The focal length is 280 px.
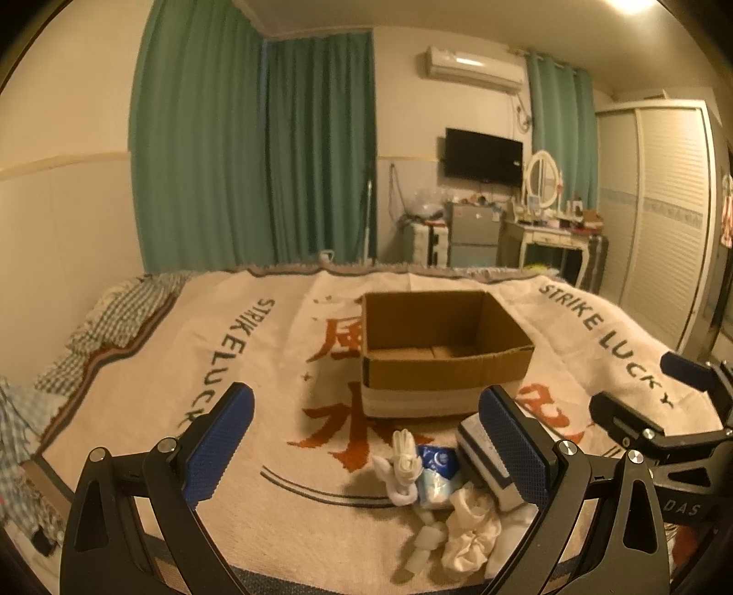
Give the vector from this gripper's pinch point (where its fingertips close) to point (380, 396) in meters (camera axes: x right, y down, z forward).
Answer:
(0.020, 0.067, 0.185)

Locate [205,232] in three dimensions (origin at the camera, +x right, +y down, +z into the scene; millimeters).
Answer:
(-841, -406, 1310)

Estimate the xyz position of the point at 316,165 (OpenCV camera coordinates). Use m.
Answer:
(-0.392, -1.198, 2.139)

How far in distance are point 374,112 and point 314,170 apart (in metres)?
0.723

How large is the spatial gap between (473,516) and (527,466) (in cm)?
18.5

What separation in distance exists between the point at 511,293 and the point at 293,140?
7.154ft

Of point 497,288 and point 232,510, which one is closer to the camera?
point 232,510

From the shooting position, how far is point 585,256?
186.0cm

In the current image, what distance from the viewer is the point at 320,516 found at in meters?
0.223

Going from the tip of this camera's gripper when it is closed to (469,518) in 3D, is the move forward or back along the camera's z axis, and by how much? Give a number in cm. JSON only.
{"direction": "forward", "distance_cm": 5.4}

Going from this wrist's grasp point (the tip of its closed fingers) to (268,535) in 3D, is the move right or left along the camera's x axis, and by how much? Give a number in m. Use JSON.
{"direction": "left", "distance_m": 0.089}

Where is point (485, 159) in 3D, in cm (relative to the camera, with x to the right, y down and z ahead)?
(102.0, -124.2, 196.8)

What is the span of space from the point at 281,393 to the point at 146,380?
0.257 m

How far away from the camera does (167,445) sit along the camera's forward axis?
0.063 meters

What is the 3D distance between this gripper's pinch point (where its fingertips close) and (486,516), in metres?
0.196

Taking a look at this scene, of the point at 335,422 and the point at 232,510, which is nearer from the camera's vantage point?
the point at 232,510

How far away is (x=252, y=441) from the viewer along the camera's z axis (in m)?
0.288

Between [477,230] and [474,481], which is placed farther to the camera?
[477,230]

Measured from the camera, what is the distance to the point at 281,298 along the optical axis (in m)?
0.669

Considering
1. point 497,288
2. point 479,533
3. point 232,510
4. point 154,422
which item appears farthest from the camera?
point 497,288

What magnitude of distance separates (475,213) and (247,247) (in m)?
1.669

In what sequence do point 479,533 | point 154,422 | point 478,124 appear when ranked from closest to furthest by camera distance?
point 479,533
point 154,422
point 478,124

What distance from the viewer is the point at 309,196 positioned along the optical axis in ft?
7.390

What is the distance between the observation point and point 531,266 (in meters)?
2.061

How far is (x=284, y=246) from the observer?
238.8 cm

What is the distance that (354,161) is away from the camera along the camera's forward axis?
2.137 meters

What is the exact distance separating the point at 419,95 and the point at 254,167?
1475 mm
